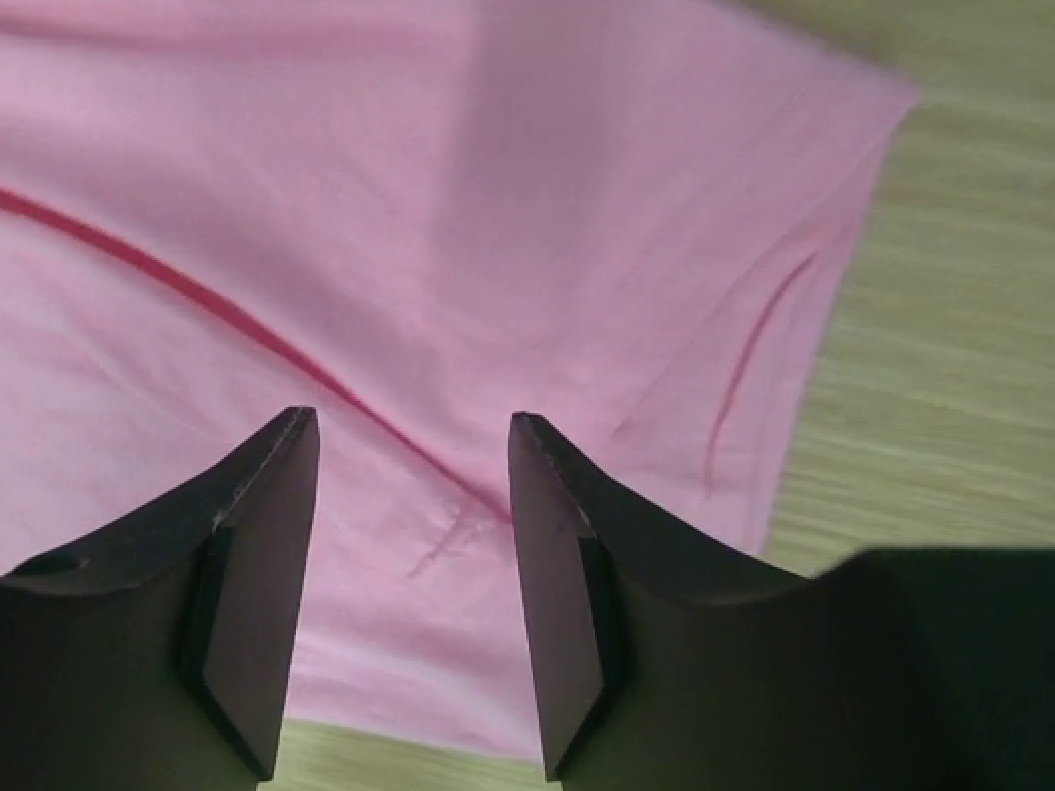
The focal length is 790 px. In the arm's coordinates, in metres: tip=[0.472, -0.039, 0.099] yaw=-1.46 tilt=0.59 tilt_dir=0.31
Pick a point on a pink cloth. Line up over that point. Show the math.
Pink cloth: pixel (173, 145)
Going straight down, the gripper lands at: (452, 309)
Gap right in the picture ~ -0.080 m
Gap up in the picture ~ 0.045 m
Picture right, in the arm's axes = (cos(yaw), sin(yaw)) = (cos(-1.46), sin(-1.46)) = (0.111, -0.994)
Picture up, in the arm's axes = (-sin(yaw), cos(yaw)) = (0.994, 0.111)
Move = gap right * picture right + gap up * picture up = -0.080 * (0.111, -0.994) + 0.045 * (0.994, 0.111) = (0.036, 0.085) m
New position = tip + move = (0.472, -0.039) + (0.036, 0.085) = (0.508, 0.046) m
Length of the move = sqrt(0.036**2 + 0.085**2) = 0.092 m
Lined up before the move (within 0.02 m)? 0.092 >= 0.02, so no
